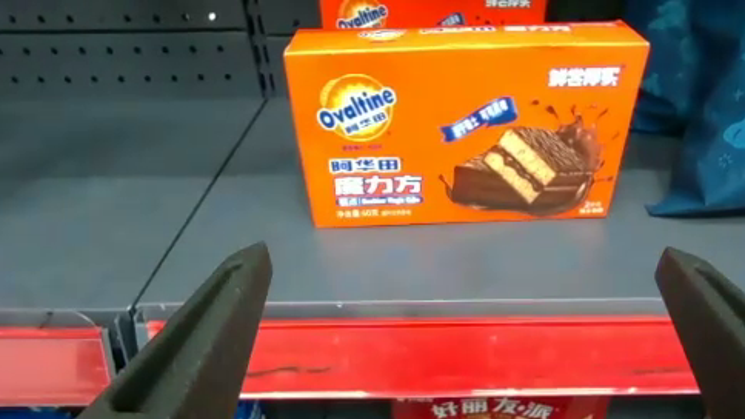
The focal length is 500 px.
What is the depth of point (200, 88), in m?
0.482
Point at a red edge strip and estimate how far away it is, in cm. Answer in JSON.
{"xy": [11, 367], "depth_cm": 25.1}
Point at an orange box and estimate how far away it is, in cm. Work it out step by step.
Pixel: (462, 120)
Edges: (296, 128), (628, 121)
Size in the image = sqrt((628 - 296)^2 + (128 - 121)^2) = 332 px
Real size: about 17.8 cm
Depth = focal length * real size / size in the image = 500 * 17.8 / 332 = 26.8 cm
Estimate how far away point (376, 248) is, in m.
0.289
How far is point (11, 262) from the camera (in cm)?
28.2
